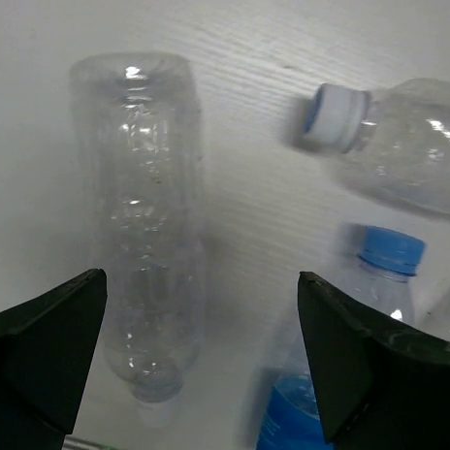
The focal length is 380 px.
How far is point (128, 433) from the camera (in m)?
0.287
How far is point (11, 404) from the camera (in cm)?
8.3
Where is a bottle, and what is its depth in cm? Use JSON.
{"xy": [437, 145], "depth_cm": 21.7}
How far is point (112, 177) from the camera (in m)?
0.235
